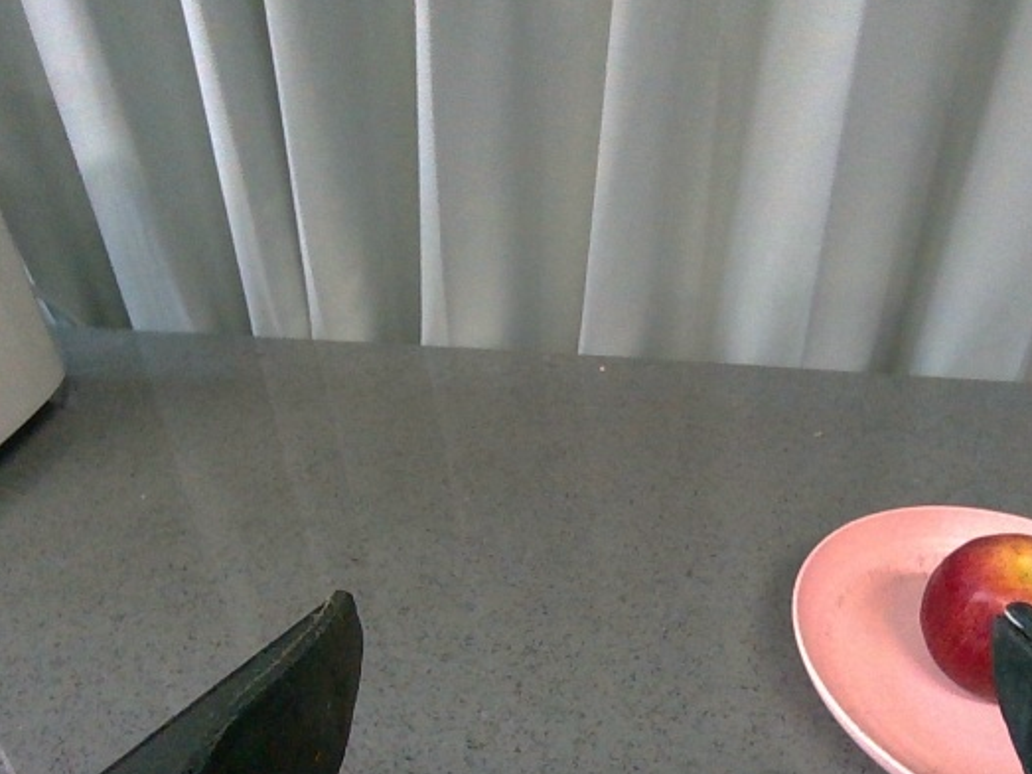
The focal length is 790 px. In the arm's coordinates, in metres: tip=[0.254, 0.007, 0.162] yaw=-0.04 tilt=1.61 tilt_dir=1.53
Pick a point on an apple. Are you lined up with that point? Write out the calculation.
Apple: pixel (999, 569)
Spot straight below the gripper: below the picture
Error right in the picture: about 0.182 m
Error up in the picture: about 0.219 m
Picture right, in the arm's axes = (cos(yaw), sin(yaw)) = (cos(-0.04), sin(-0.04)) = (0.999, -0.040)
Picture up, in the arm's axes = (-sin(yaw), cos(yaw)) = (0.040, 0.999)
Move = error right * picture right + error up * picture up = 0.182 * (0.999, -0.040) + 0.219 * (0.040, 0.999) = (0.191, 0.212) m
Target = tip + move = (0.254, 0.007) + (0.191, 0.212) = (0.445, 0.219) m
Distance to move = sqrt(0.191^2 + 0.212^2) = 0.285 m
Lined up (within 0.02 m)? 0.285 >= 0.02, so no
